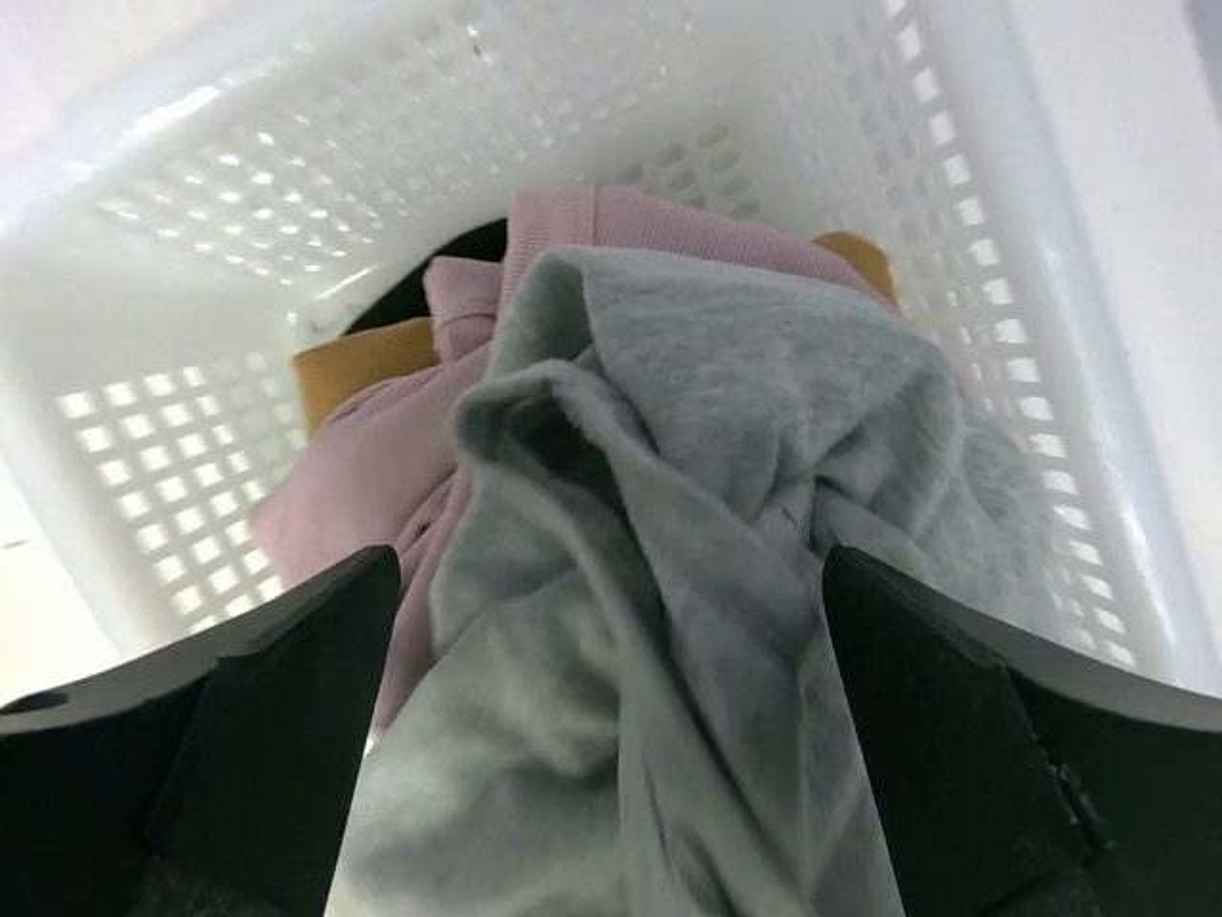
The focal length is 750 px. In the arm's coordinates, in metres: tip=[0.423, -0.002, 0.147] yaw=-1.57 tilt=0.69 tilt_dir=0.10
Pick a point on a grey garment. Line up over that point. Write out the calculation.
Grey garment: at (697, 677)
Going straight down, the gripper lands at: (609, 564)
Gap right in the image: about 0.017 m
Gap up in the image: about -0.008 m
Image right, in the arm's axes = (cos(yaw), sin(yaw)) = (cos(-1.57), sin(-1.57)) = (0.001, -1.000)
Image up, in the arm's axes = (-sin(yaw), cos(yaw)) = (1.000, 0.001)
Move = gap right * image right + gap up * image up = 0.017 * (0.001, -1.000) + (-0.008) * (1.000, 0.001) = (-0.008, -0.017) m
New position = tip + move = (0.423, -0.002) + (-0.008, -0.017) = (0.415, -0.019) m
Distance to move = sqrt((-0.008)^2 + (-0.017)^2) = 0.019 m
Already lined up (within 0.02 m)? 0.019 < 0.02, so yes
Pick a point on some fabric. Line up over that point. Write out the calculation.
Fabric: at (379, 478)
Going straight down, the gripper lands at: (609, 564)
Gap right in the image: about -0.058 m
Gap up in the image: about 0.011 m
Image right, in the arm's axes = (cos(yaw), sin(yaw)) = (cos(-1.57), sin(-1.57)) = (0.001, -1.000)
Image up, in the arm's axes = (-sin(yaw), cos(yaw)) = (1.000, 0.001)
Move = gap right * image right + gap up * image up = -0.058 * (0.001, -1.000) + 0.011 * (1.000, 0.001) = (0.011, 0.058) m
New position = tip + move = (0.423, -0.002) + (0.011, 0.058) = (0.434, 0.056) m
Distance to move = sqrt(0.011^2 + 0.058^2) = 0.059 m
Already lined up (within 0.02 m)? 0.059 >= 0.02, so no
